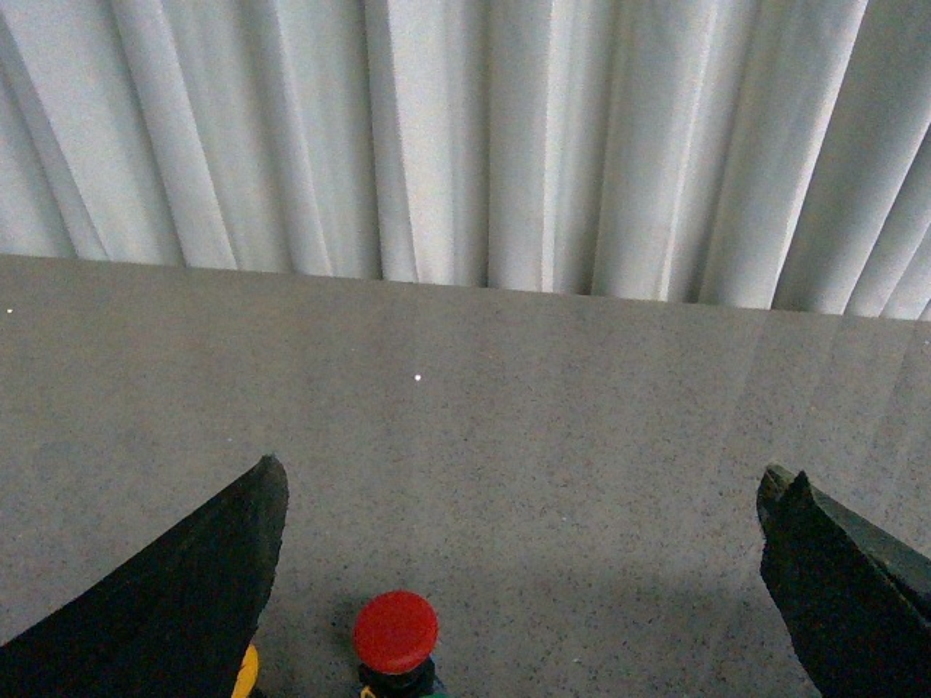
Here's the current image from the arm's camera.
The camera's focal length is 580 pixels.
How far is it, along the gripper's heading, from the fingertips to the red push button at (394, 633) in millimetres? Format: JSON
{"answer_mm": 82}
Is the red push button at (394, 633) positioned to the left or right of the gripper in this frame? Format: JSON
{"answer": "left"}
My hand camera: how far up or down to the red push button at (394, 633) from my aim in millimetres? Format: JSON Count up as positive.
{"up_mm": -163}
